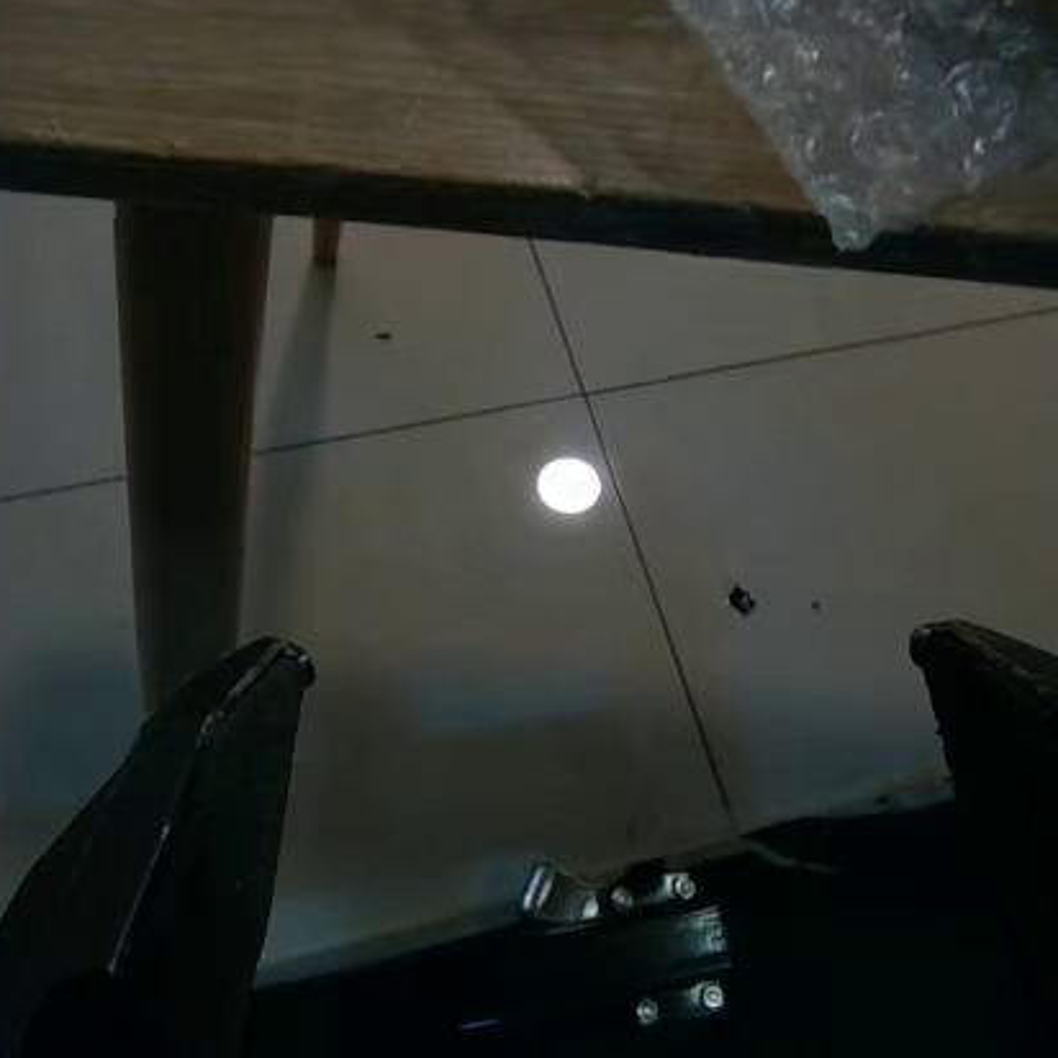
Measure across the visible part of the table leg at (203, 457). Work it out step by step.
Actual span ≈ 4.1 cm
Edges: (127, 457), (250, 457)
Span in the image = 250 − 127 = 123 px
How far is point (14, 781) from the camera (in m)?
0.85
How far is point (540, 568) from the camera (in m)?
0.96
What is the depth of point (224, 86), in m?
0.15
